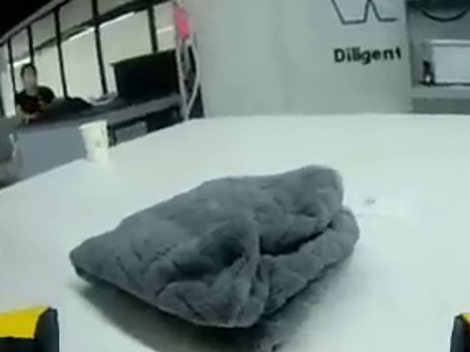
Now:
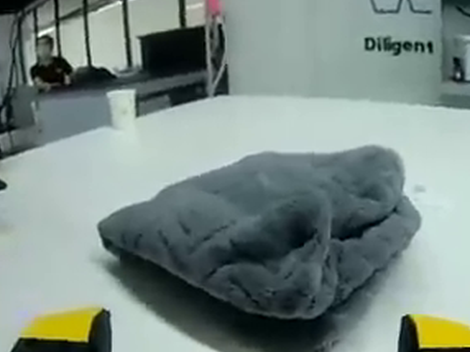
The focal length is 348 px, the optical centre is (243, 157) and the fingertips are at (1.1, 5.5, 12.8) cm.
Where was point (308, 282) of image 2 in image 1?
[235, 294]
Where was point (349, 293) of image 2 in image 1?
[282, 302]
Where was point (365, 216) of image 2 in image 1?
[299, 232]
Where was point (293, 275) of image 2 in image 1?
[224, 289]
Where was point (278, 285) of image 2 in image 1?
[213, 298]
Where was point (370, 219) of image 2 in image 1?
[305, 235]
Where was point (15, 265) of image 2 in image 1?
out of view
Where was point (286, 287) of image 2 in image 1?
[220, 299]
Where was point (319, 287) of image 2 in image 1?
[247, 298]
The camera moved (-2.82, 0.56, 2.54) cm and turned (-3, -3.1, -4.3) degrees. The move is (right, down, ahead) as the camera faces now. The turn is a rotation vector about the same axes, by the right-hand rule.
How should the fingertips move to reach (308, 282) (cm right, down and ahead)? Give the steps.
Same point in image 1: (235, 294)
Lens distortion: small
Without the rotation = (235, 294) rotated by (3, 3.1, 4.3) degrees = (244, 273)
Parallax in x = 244 - 308 = -64 px
Pixels from centre = 244 - 243 = 1 px
Depth = (focal length * move right - pixels from centre * move ahead) / parallax = (348 * (-2.82) - 1 * 2.54) / (-64) = (-981.36 - 2.54) / (-64) = -983.9 / (-64) = 15.4 cm
Right of the camera ~ 3.0 cm
Down from the camera ~ 5.8 cm
From the fingertips = (right, down, depth) - fingertips = (3.0, 5.8, 15.4) - (1.1, 5.5, 12.8) = (1.9, 0.3, 2.6) cm
Between the fingers? no
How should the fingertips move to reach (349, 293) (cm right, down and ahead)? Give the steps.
Same point in image 1: (282, 302)
Lens distortion: too large to triangulate
Estimated depth ~ 17.0 cm
Right of the camera ~ 5.6 cm
Down from the camera ~ 7.3 cm
From the fingertips = (right, down, depth) - fingertips = (5.6, 7.3, 17.0) - (1.1, 5.5, 12.8) = (4.5, 1.8, 4.2) cm
Between the fingers? no
